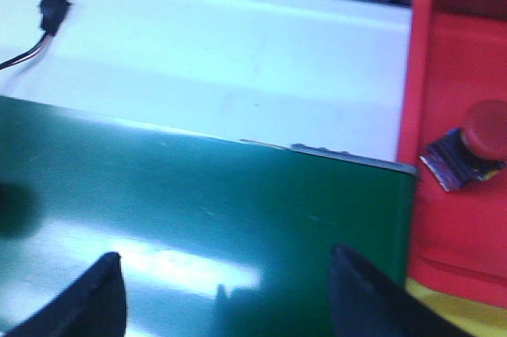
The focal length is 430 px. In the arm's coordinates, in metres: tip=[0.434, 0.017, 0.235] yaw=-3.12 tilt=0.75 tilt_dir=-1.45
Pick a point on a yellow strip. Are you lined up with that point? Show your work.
Yellow strip: pixel (464, 310)
Where the gripper would land if it went straight down: (257, 312)
Offset right in the picture ≈ 0.135 m
Offset up in the picture ≈ 0.002 m
Picture right, in the arm's axes = (cos(yaw), sin(yaw)) = (cos(-3.12), sin(-3.12)) = (-1.000, -0.022)
Picture up, in the arm's axes = (-sin(yaw), cos(yaw)) = (0.022, -1.000)
Move = offset right × picture right + offset up × picture up = 0.135 × (-1.000, -0.022) + 0.002 × (0.022, -1.000) = (-0.135, -0.005) m
New position = tip + move = (0.434, 0.017) + (-0.135, -0.005) = (0.299, 0.012) m
Distance to move = √((-0.135)² + (-0.005)²) = 0.135 m
Lined up (within 0.02 m)? 0.135 ≥ 0.02, so no
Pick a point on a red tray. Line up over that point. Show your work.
Red tray: pixel (451, 69)
Where the gripper would land if it went straight down: (257, 312)
Offset right in the picture ≈ 0.163 m
Offset up in the picture ≈ 0.188 m
Picture right, in the arm's axes = (cos(yaw), sin(yaw)) = (cos(-3.12), sin(-3.12)) = (-1.000, -0.022)
Picture up, in the arm's axes = (-sin(yaw), cos(yaw)) = (0.022, -1.000)
Move = offset right × picture right + offset up × picture up = 0.163 × (-1.000, -0.022) + 0.188 × (0.022, -1.000) = (-0.159, -0.192) m
New position = tip + move = (0.434, 0.017) + (-0.159, -0.192) = (0.275, -0.175) m
Distance to move = √((-0.159)² + (-0.192)²) = 0.249 m
Lined up before the move (within 0.02 m)? 0.249 ≥ 0.02, so no
